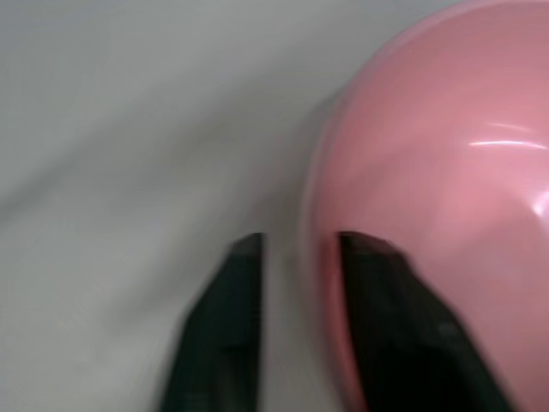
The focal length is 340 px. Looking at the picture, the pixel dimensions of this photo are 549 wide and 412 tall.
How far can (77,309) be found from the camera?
0.107 meters

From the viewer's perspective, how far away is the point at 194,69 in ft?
0.440

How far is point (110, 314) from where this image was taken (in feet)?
0.353

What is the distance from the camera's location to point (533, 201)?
0.413 feet

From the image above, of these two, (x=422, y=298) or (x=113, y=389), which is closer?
(x=422, y=298)

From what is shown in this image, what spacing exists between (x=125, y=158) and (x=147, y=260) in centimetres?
3.8

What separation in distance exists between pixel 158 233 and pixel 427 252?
0.092 meters

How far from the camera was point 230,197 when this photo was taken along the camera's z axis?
0.123m

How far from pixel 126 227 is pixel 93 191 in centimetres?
1.7

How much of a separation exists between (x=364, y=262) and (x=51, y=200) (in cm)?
10.4

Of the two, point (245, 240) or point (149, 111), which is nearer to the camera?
point (245, 240)

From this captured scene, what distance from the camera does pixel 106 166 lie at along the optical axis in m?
0.120

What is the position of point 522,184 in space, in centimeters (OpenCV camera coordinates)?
(9.5, -0.9, 12.6)

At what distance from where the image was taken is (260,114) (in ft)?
0.435

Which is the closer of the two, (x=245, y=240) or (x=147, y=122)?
(x=245, y=240)

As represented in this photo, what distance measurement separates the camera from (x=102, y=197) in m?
0.117

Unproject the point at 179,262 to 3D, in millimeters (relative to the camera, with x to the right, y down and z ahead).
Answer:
(-31, 19, 115)

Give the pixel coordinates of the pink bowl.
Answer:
(437, 180)
